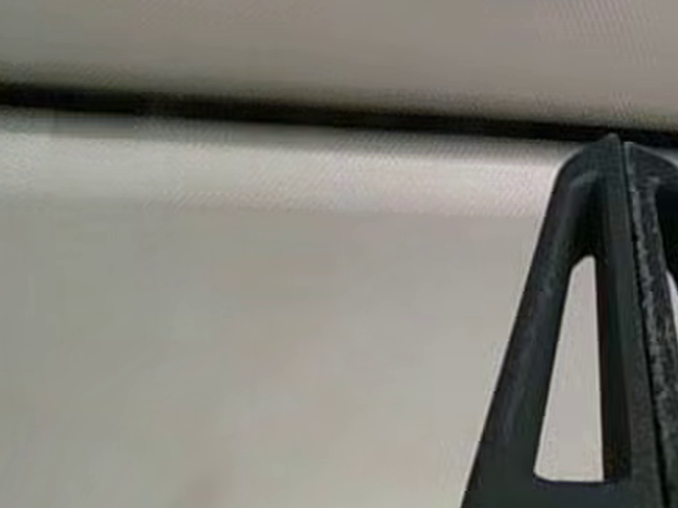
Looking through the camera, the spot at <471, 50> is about 8.3 inches away.
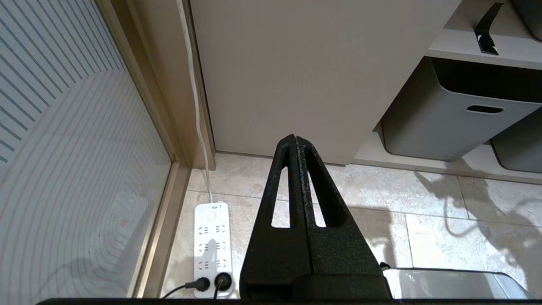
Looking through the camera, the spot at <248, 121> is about 27.0 inches away.
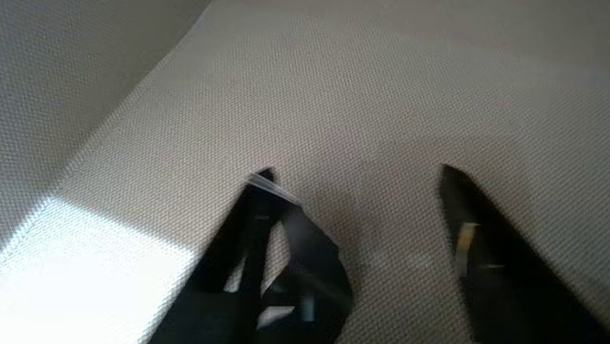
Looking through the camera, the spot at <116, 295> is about 4.9 inches away.
